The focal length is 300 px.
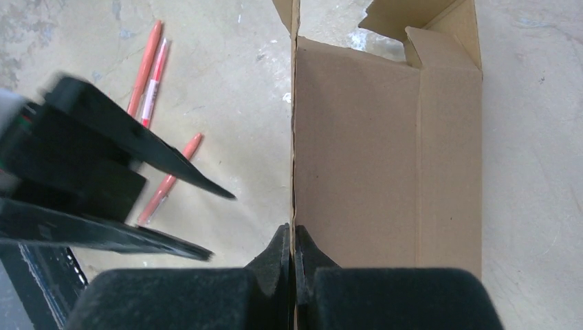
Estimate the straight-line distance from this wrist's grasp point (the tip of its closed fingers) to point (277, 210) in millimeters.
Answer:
185

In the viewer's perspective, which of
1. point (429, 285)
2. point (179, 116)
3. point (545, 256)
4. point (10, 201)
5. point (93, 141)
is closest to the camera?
point (429, 285)

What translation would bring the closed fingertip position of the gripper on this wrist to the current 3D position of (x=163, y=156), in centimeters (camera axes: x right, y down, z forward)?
(-8.7, -4.4, 5.2)

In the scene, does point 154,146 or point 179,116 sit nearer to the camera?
point 154,146

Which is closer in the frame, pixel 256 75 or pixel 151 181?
pixel 256 75

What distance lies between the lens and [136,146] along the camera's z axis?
188 millimetres

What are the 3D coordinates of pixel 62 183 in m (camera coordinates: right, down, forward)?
(-0.140, 0.009, 0.177)

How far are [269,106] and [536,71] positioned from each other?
0.254 meters

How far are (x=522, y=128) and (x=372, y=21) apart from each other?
169mm

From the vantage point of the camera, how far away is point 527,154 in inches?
10.47

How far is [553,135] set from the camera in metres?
0.260

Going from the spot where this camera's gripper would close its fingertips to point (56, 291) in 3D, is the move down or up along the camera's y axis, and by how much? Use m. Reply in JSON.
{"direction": "down", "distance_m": 0.136}

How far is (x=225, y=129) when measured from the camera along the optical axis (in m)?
0.345

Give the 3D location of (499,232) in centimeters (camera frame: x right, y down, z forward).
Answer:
(18.7, 5.9, 27.2)

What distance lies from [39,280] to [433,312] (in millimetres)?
558

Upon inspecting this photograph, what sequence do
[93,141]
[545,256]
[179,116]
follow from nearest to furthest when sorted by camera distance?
[93,141] → [545,256] → [179,116]

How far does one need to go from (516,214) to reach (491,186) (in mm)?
32

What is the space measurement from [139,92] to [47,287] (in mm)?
308

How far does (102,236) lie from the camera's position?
0.179 m

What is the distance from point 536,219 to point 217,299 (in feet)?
1.064

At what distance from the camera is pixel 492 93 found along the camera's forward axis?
27.3 cm

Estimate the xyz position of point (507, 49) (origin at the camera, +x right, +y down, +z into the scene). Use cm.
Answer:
(19.2, -10.8, 26.9)

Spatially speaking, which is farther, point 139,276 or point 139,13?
point 139,13

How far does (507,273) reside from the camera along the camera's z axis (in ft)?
0.890

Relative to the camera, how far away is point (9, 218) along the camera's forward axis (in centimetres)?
14.8

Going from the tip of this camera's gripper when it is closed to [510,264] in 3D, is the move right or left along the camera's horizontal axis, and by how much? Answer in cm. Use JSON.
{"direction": "right", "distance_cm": 19.8}

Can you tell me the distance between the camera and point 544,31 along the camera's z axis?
0.261m
